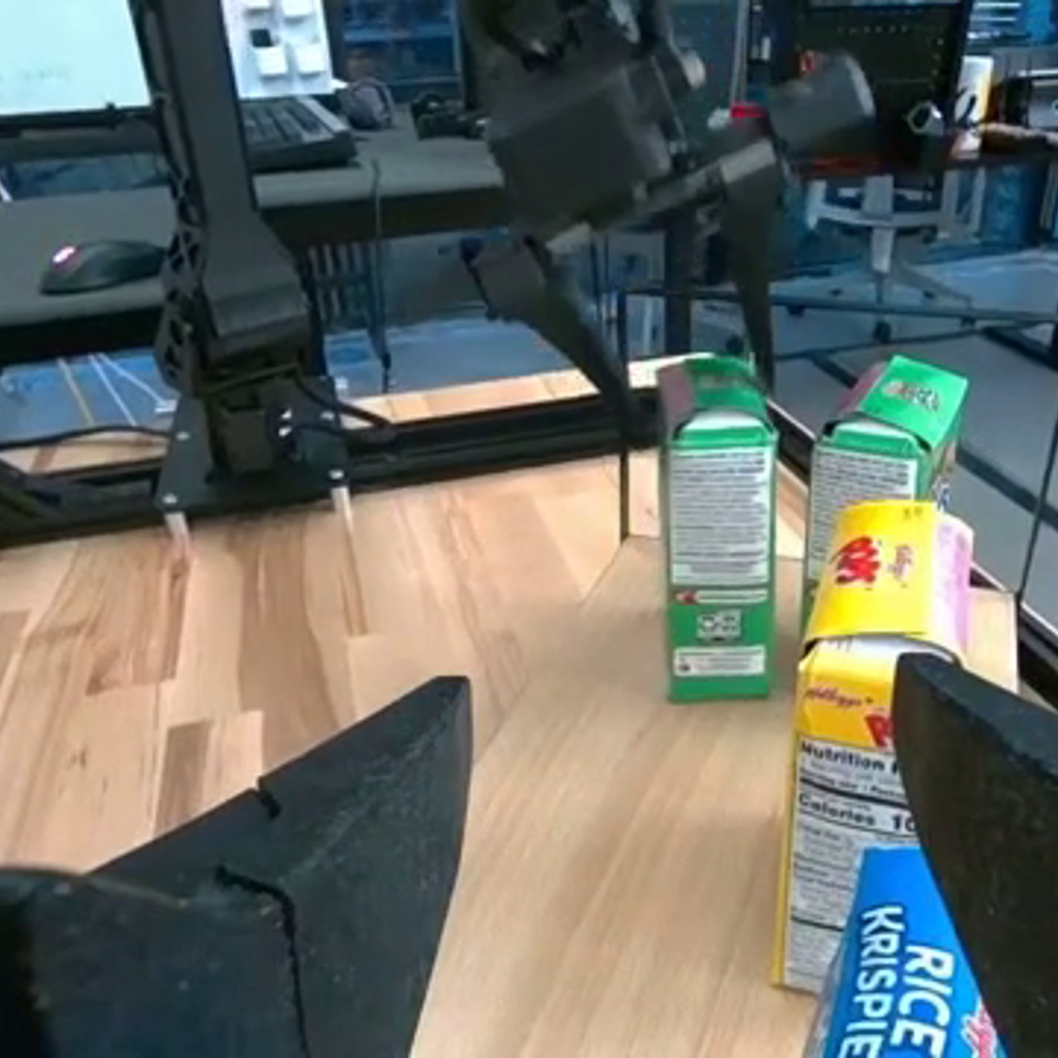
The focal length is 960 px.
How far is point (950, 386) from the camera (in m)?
0.370
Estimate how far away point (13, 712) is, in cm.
47.6
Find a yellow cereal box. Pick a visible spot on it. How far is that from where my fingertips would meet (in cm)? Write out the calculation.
Where the fingertips would meet: pixel (688, 692), depth ~ 10.9 cm
Yellow cereal box: pixel (889, 612), depth ~ 22.4 cm
Forward = object depth - fingertip depth = 22.4 - 10.9 = 11.5 cm
Right of the fingertips ~ 5.8 cm
Down from the fingertips ~ 0.1 cm
Distance = sqrt(forward**2 + right**2 + down**2) = sqrt(11.5**2 + 5.8**2 + 0.1**2) = 12.9 cm
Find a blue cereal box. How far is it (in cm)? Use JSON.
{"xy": [903, 1009], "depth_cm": 13.7}
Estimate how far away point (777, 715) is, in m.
0.387
